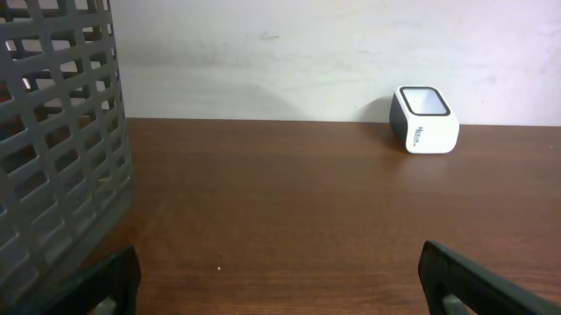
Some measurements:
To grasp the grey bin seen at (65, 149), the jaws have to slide left.
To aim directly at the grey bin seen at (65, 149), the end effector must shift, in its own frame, down.
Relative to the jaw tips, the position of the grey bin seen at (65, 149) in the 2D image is higher.
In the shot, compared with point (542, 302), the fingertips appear higher.
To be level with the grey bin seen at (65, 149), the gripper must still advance 5.5in.
